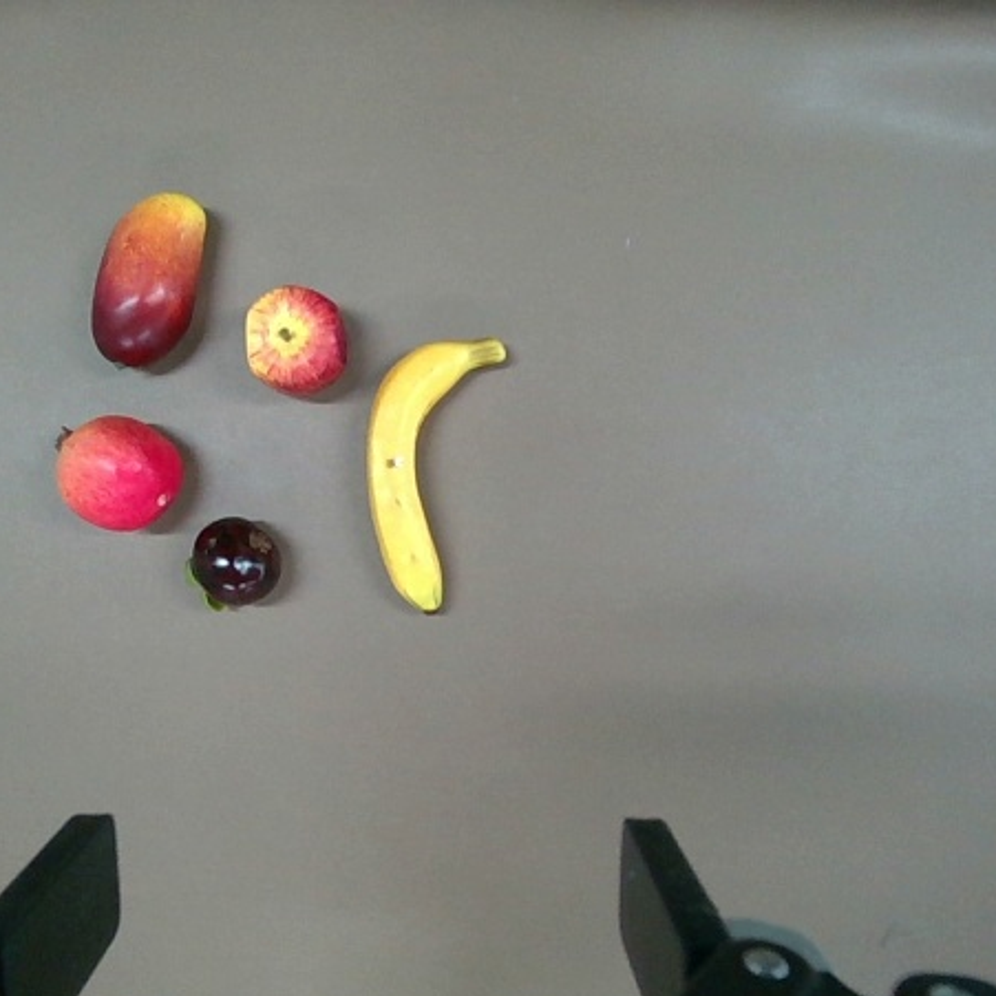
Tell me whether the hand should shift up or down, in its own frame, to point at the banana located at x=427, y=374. up
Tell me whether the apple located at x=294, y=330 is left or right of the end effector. left
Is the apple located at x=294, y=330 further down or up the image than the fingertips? up
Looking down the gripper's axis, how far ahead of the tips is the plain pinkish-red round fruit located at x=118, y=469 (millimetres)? roughly 397 mm
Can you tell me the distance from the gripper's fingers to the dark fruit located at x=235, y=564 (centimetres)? roughly 42.4 cm
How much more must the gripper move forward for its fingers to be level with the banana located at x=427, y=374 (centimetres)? roughly 42.3 cm
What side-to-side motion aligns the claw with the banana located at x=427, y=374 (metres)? right by 0.013 m
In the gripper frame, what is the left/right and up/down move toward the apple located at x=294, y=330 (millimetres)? left by 72 mm, up by 162 mm
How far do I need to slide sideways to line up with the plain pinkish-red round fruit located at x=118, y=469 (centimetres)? left by 18.8 cm
